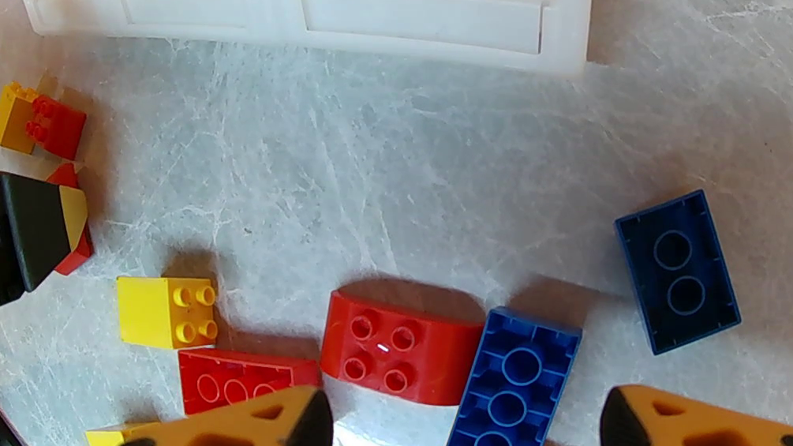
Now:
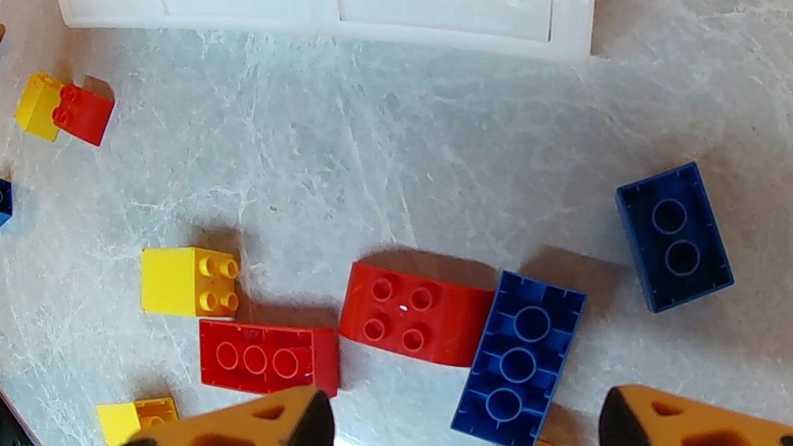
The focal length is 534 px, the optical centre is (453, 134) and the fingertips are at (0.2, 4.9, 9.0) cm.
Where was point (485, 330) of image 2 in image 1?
[472, 370]
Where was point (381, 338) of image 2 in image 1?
[363, 377]
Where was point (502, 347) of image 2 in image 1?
[490, 389]
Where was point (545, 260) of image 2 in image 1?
[537, 291]
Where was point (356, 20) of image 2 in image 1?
[323, 29]
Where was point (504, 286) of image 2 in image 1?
[492, 326]
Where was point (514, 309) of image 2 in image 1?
[502, 349]
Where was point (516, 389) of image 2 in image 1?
[506, 433]
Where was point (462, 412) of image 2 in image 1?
out of view
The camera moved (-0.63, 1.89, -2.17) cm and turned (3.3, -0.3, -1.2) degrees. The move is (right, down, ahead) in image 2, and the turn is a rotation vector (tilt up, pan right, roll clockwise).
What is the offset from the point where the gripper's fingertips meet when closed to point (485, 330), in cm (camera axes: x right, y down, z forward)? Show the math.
Match in image 1: (472, 370)
Lens distortion: too large to triangulate
Depth ≈ 18.0 cm
Right of the camera ≈ 1.1 cm
Down from the camera ≈ 6.9 cm
From the fingertips = (right, down, depth) - fingertips = (1.1, 6.9, 18.0) - (0.2, 4.9, 9.0) = (0.9, 2.0, 9.0) cm
Is that point where the fingertips would close? no
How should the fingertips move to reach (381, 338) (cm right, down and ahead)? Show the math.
Match in image 1: (363, 377)
Lens distortion: too large to triangulate
Depth ≈ 19.1 cm
Right of the camera ≈ -2.8 cm
Down from the camera ≈ 7.7 cm
From the fingertips = (right, down, depth) - fingertips = (-2.8, 7.7, 19.1) - (0.2, 4.9, 9.0) = (-3.0, 2.8, 10.1) cm
Is that point where the fingertips would close? no
